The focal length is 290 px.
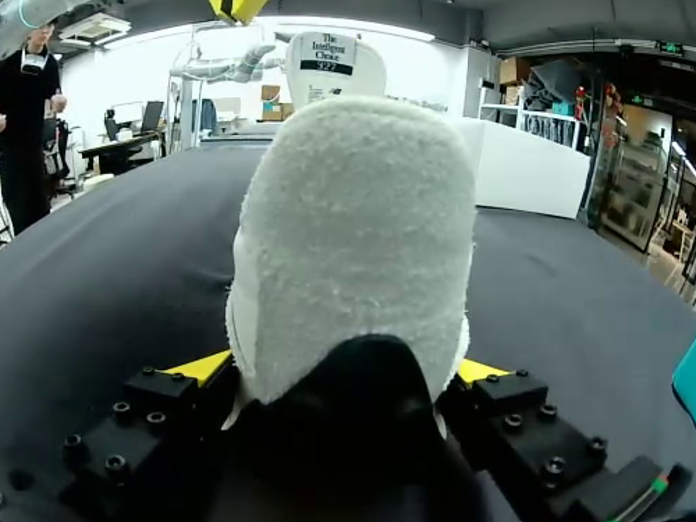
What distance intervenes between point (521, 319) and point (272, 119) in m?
4.432

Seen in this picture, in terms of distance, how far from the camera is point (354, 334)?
2.70 inches

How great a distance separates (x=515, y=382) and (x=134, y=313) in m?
0.199

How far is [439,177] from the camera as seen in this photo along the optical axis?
0.063m

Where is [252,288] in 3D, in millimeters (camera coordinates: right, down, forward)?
(-24, 7, 70)

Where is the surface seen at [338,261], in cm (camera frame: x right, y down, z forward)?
(-0.2, 0.0, 6.5)

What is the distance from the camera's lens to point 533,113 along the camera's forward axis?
9.193 ft

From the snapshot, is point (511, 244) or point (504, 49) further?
point (504, 49)

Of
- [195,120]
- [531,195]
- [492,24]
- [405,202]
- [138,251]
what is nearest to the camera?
[405,202]

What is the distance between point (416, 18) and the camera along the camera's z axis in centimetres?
346.2

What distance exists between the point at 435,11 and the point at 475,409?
218.00 inches

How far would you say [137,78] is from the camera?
3312mm

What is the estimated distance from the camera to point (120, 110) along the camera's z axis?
347.7cm

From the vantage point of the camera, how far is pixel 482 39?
11.762 ft

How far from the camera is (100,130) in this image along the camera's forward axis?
3329mm

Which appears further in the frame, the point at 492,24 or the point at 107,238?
the point at 492,24

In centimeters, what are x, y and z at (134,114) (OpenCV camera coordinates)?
(-372.3, -253.5, 361.7)

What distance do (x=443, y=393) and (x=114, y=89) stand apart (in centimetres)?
606.4

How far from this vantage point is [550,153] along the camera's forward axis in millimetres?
407

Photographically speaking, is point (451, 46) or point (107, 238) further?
point (451, 46)

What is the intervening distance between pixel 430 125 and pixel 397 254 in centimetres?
3.1

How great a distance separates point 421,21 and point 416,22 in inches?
3.31

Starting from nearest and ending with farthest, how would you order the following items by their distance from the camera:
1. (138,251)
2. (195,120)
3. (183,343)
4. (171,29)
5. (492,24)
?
1. (183,343)
2. (138,251)
3. (195,120)
4. (171,29)
5. (492,24)
